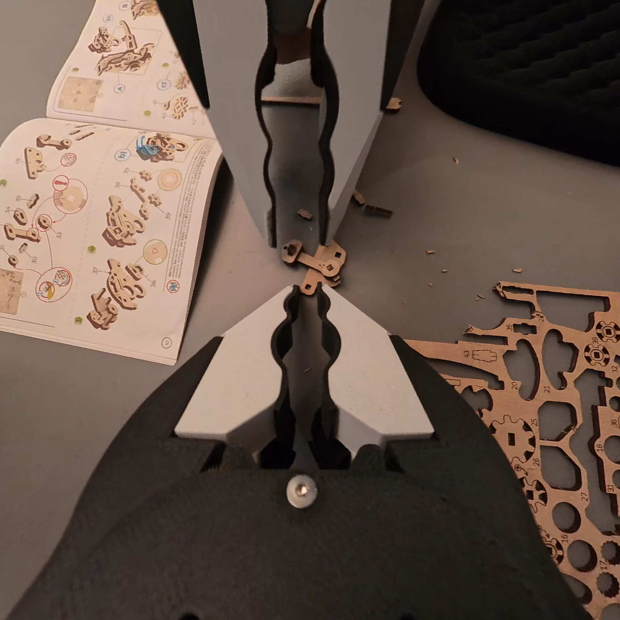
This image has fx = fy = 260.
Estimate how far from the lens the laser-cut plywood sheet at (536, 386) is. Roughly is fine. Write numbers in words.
one hundred thirty-eight millimetres
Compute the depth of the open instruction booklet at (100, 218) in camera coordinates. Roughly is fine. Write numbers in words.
one hundred fifty-eight millimetres
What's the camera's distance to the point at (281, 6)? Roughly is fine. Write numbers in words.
one hundred thirteen millimetres
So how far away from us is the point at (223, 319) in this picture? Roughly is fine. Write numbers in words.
one hundred fifty-five millimetres
